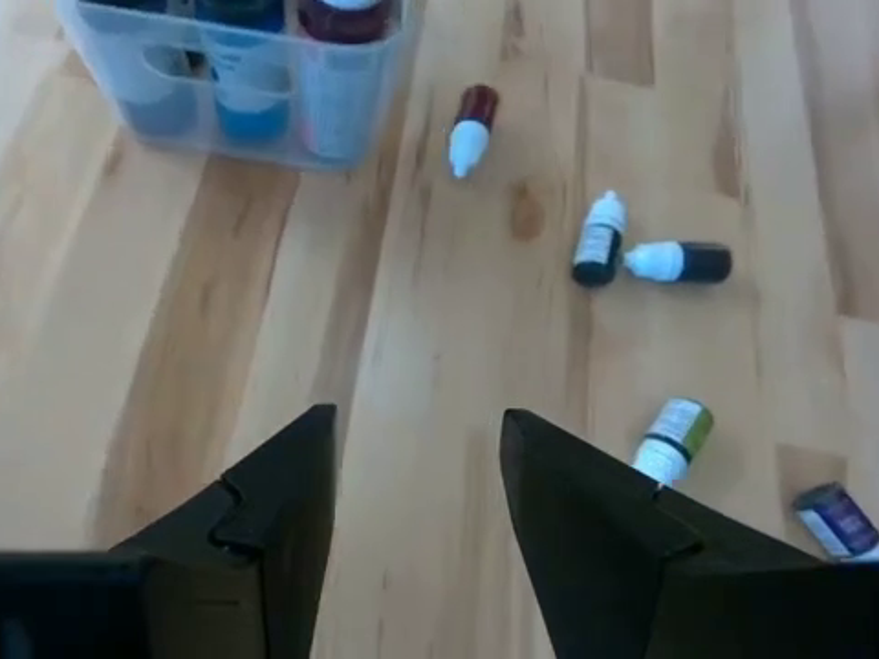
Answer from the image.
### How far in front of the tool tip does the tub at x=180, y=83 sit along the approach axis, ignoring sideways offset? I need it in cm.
Approx. 15.4 centimeters.

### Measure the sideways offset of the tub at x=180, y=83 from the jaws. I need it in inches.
3.4 inches to the left, roughly.

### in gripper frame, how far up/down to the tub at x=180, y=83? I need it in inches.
Move the gripper 2.7 inches up.

